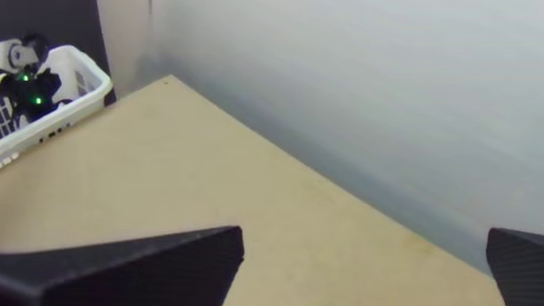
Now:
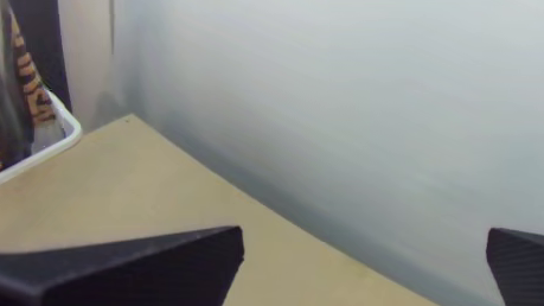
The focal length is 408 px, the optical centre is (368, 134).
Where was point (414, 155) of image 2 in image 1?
[485, 120]
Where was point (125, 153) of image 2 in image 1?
[162, 117]
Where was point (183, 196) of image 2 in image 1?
[226, 163]
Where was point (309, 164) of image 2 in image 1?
[366, 127]
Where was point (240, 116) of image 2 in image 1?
[289, 75]
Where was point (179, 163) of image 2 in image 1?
[222, 126]
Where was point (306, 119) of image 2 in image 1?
[363, 77]
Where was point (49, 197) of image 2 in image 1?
[78, 168]
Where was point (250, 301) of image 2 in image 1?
[301, 284]
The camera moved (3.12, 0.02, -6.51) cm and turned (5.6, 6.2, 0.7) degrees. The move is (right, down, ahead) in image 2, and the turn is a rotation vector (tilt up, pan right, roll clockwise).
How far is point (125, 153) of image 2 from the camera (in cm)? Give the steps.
In image 1: (162, 117)
Lens distortion: too large to triangulate
Depth by eye ≈ 68.0 cm
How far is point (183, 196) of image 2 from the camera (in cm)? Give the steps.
In image 1: (226, 163)
Lens distortion: too large to triangulate
Depth by eye ≈ 62.7 cm
